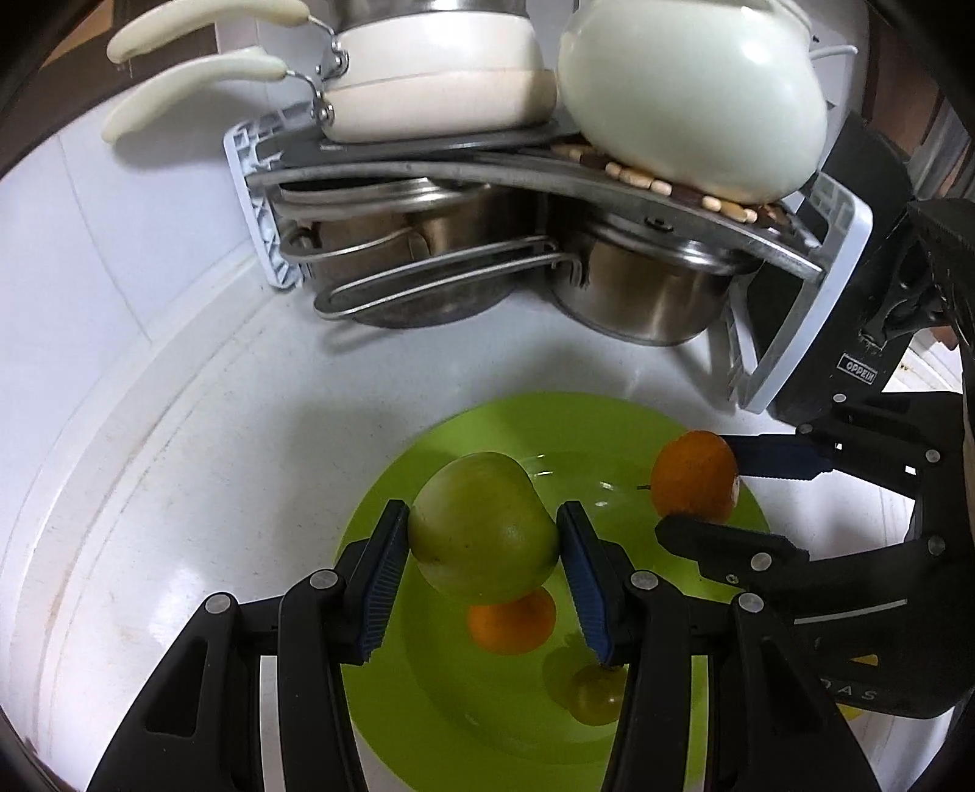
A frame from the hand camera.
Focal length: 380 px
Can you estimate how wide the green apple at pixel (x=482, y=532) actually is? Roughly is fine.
4 cm
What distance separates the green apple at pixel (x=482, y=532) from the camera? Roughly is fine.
10 cm
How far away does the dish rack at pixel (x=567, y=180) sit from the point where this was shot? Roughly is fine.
15 cm
